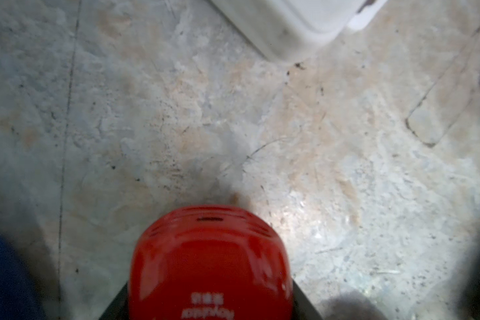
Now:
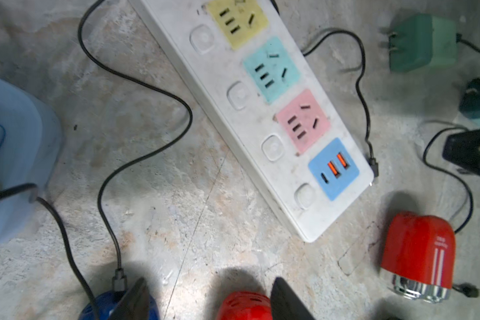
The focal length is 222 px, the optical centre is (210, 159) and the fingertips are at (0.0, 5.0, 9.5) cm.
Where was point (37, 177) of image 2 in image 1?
out of view
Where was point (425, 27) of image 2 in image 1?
out of view
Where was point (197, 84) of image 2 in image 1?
out of view
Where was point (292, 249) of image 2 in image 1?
[295, 108]
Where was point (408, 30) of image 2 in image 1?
out of view
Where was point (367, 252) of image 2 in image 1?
[477, 89]
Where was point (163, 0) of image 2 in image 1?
out of view
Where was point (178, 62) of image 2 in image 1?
out of view
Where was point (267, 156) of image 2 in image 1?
out of view
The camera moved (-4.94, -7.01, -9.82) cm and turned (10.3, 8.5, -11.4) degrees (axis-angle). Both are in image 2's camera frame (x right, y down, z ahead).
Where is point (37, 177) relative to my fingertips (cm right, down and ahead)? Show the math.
Same point in image 1: out of view, so can't triangulate
Depth by eye ~ 13.7 cm
Right of the camera = (x - centre x) * depth / focal length = (37 - 210) * 13.7 / 222 = -10.7 cm
Down from the camera = (y - centre y) * depth / focal length = (177 - 159) * 13.7 / 222 = 1.1 cm
Offset = (right, down, depth) - fingertips = (-10.7, 1.1, 13.7) - (0.0, 5.0, 9.5) = (-10.7, -3.9, 4.2) cm
Between the fingers? no
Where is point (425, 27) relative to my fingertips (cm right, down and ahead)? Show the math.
Same point in image 1: out of view, so can't triangulate
Depth by eye ~ 19.2 cm
Right of the camera ~ 18.7 cm
Down from the camera ~ -10.8 cm
Offset = (right, down, depth) - fingertips = (18.7, -10.8, 19.2) - (0.0, 5.0, 9.5) = (18.7, -15.8, 9.7) cm
Between the fingers? no
